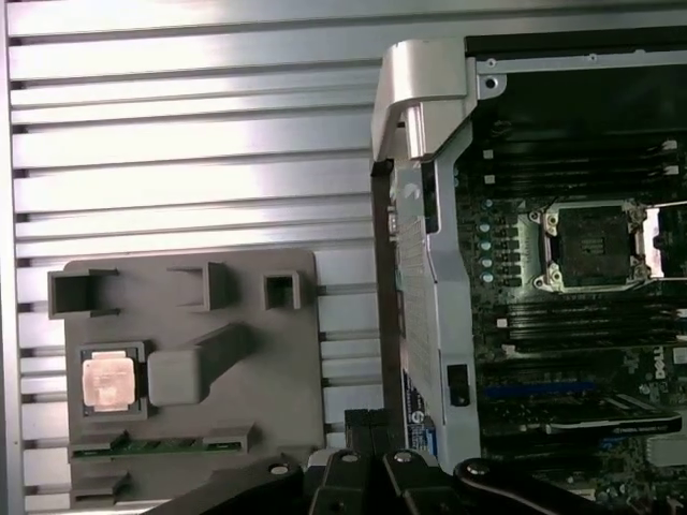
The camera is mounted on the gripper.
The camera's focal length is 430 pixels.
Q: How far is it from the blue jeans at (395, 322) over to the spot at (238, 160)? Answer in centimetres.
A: I can't find the blue jeans in this picture.
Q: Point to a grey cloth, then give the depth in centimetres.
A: The camera can't see the grey cloth from here.
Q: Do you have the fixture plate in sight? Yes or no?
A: yes
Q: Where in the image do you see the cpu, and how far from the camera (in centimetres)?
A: (108, 380), 34.8 cm
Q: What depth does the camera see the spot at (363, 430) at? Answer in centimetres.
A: 14.4 cm
